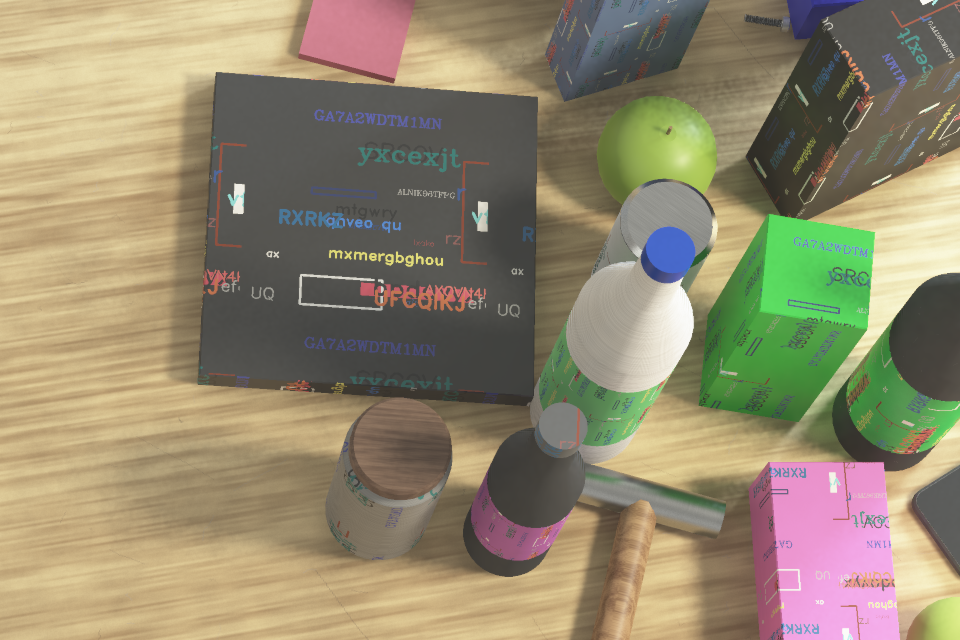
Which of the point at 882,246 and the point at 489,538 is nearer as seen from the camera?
the point at 489,538

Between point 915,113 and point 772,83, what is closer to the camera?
point 915,113

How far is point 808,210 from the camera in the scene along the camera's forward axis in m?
2.139

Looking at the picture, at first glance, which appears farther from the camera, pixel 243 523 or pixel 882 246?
pixel 882 246

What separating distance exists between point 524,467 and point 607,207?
0.319 m

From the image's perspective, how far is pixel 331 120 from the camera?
2.116m

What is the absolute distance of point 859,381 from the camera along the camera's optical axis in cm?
204.4

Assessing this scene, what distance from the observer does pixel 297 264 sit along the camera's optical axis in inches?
81.67

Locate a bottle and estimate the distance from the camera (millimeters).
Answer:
(527, 493), 1896 millimeters

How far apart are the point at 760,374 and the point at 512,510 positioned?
221 millimetres

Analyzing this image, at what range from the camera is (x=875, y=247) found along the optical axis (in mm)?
2164

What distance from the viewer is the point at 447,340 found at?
2070 millimetres

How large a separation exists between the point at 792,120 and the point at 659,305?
0.275 meters

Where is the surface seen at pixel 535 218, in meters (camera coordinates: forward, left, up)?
(2.111, -0.039, 0.071)

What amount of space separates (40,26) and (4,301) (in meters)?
0.208

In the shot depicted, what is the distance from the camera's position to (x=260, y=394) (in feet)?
6.759

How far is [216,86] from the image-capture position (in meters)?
2.112

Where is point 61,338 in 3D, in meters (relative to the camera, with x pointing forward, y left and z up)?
(2.054, 0.284, -0.013)

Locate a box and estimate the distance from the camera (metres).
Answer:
(787, 318), 1.934 metres
